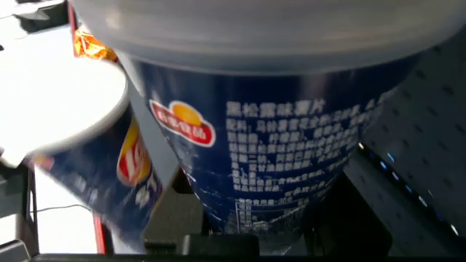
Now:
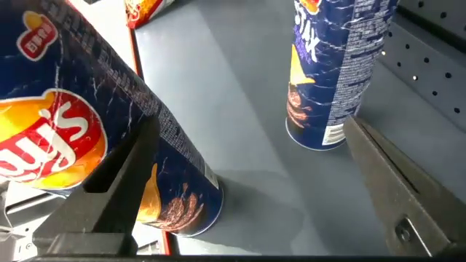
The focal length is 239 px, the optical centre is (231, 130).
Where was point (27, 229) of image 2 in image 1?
out of view
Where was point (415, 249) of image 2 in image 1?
on the gripper
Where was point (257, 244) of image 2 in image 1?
out of view
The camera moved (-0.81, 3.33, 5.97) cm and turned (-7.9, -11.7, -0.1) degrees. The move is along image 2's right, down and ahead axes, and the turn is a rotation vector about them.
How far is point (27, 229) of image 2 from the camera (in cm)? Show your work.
In image 1: out of view, so can't triangulate
Depth ≈ 41.1 cm
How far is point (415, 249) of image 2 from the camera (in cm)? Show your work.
In image 1: it moves with the camera, so can't triangulate
Depth ≈ 7.4 cm
